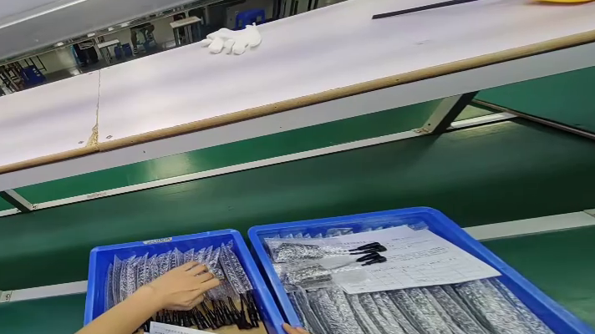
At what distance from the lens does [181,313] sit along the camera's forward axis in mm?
519

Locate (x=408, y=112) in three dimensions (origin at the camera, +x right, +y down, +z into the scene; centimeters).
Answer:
(48.9, -37.1, 196.2)

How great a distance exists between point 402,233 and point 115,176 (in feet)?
3.065

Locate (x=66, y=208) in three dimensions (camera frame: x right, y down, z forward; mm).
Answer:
(-773, 206, 736)

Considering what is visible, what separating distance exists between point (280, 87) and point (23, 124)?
37.7cm

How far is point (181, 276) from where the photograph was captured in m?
0.469

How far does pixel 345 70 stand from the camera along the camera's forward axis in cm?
40.7

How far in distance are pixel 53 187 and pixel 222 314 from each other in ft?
3.349

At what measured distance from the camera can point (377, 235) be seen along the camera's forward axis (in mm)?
745

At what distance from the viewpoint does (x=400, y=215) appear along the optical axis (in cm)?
77.8

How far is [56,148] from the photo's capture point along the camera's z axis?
24.2 cm

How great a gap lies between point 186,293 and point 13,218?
0.876 m

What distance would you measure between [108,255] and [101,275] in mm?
61

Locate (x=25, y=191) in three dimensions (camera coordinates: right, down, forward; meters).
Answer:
(-1.145, 0.137, 0.823)

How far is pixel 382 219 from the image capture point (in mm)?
767

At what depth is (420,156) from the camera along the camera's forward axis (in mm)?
1368

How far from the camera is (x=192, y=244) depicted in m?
0.615
